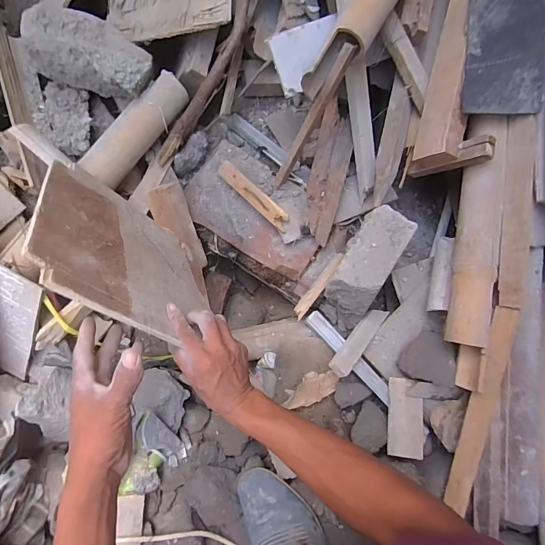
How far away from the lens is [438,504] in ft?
1.145

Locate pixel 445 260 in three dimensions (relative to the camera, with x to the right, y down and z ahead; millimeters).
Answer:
(299, -19, 652)

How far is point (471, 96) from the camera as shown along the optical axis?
580 millimetres

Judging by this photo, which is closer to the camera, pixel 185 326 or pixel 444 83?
pixel 185 326

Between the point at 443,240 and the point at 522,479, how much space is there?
40.0 centimetres

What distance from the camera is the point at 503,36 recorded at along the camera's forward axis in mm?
580

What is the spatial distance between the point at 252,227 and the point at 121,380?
426mm

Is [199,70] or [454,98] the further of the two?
[199,70]

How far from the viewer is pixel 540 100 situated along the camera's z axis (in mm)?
576

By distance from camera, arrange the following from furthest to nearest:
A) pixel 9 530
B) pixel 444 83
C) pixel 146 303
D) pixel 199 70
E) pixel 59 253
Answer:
pixel 199 70
pixel 444 83
pixel 9 530
pixel 146 303
pixel 59 253

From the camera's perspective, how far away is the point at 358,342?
2.100ft

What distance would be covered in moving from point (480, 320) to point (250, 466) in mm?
428

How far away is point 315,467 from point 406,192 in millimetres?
665

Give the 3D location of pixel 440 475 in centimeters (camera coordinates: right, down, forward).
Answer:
(28.3, 34.5, 62.7)

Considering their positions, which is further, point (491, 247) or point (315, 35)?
point (315, 35)

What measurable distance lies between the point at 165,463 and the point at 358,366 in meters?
0.368

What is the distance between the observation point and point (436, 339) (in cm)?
65.1

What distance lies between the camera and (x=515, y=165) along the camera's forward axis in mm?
587

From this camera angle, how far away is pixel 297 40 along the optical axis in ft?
2.081

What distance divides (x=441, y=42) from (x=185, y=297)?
60.3cm

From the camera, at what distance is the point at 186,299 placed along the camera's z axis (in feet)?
1.684

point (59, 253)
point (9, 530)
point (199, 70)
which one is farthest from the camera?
point (199, 70)

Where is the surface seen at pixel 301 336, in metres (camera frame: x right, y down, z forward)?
(0.050, 0.116, 0.654)
